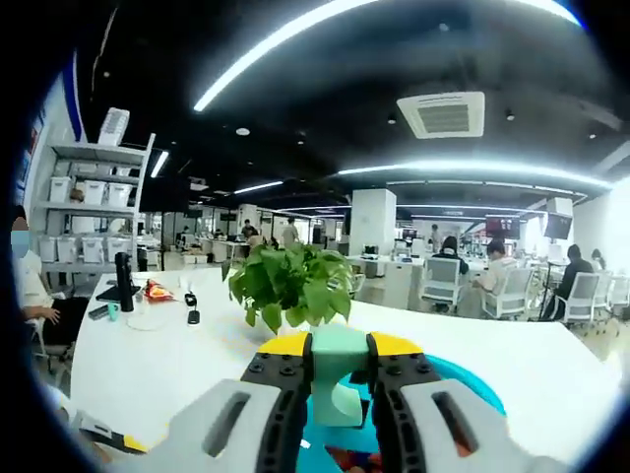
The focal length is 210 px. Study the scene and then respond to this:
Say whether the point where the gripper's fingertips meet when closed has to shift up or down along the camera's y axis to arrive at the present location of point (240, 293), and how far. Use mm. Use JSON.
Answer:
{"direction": "down", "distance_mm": 86}

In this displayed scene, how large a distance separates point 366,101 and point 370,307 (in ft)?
7.364

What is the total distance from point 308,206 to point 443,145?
3.455 metres

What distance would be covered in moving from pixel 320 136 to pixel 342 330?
3.315 meters

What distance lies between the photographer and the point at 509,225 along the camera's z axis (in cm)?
224.8

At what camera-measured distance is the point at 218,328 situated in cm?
55.8

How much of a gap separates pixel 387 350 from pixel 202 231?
642.1cm

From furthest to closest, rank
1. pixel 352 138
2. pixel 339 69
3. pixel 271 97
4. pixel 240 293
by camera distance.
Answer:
1. pixel 352 138
2. pixel 271 97
3. pixel 339 69
4. pixel 240 293

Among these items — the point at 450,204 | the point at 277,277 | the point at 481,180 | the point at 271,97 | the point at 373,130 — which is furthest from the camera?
the point at 450,204

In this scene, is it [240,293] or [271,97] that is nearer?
[240,293]

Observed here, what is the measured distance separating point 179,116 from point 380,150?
3.330 m

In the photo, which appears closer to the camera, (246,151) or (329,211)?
(246,151)

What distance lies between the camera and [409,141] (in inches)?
109.53

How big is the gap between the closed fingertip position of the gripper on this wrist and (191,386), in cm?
41.1

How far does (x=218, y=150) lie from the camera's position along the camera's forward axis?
3256 millimetres

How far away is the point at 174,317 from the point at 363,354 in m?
0.765

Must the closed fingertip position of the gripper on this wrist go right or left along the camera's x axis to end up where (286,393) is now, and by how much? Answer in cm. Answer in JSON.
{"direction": "left", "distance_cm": 2.6}

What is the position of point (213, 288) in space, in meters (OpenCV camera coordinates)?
(-0.649, 0.260, 0.979)

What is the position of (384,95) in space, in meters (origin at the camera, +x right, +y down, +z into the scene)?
(0.587, -1.625, 1.845)

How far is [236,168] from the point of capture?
412.3 cm

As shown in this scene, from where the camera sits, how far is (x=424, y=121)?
6.500 feet

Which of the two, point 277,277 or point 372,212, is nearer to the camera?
point 277,277

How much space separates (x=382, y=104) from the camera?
2033mm

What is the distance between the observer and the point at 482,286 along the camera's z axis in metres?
1.896

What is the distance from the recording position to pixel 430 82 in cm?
145.2

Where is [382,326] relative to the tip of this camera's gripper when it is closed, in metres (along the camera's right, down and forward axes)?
(0.172, 0.257, 0.564)

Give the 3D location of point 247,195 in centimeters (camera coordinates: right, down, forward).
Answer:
(-226.6, -121.2, 516.5)
